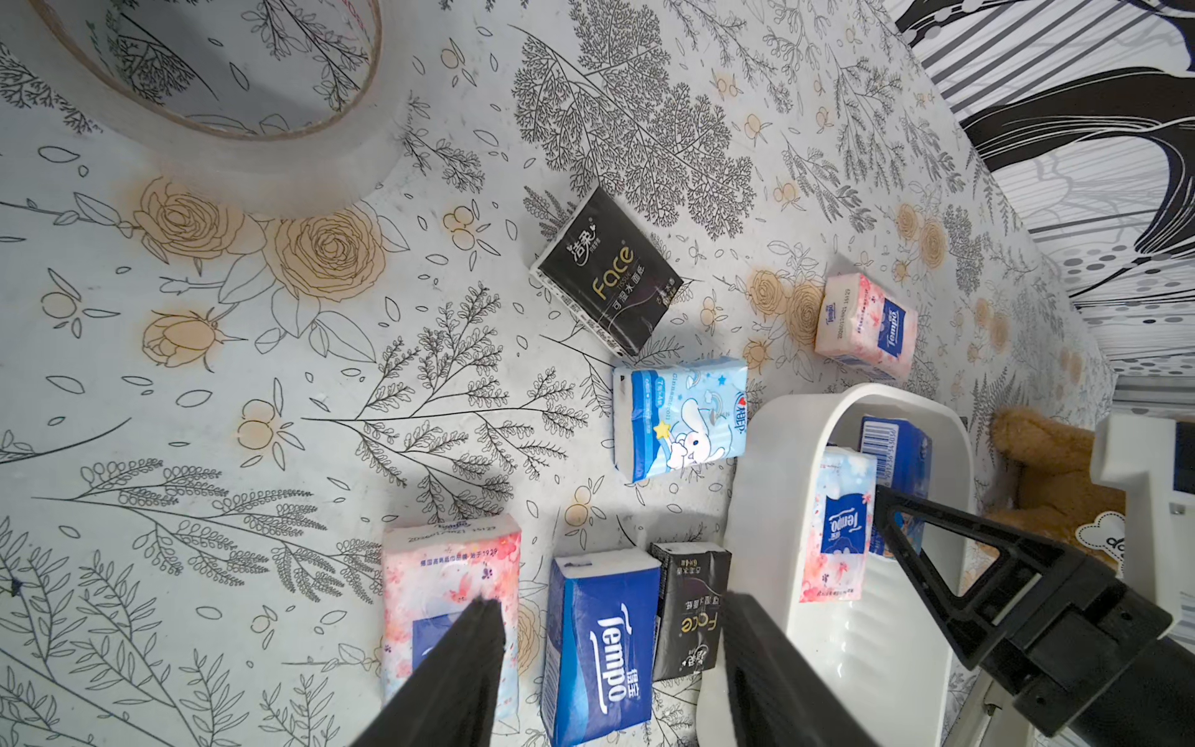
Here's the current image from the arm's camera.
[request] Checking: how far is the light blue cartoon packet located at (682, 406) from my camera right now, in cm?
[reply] 21.0 cm or so.
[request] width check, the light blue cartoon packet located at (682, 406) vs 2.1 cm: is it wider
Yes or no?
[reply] yes
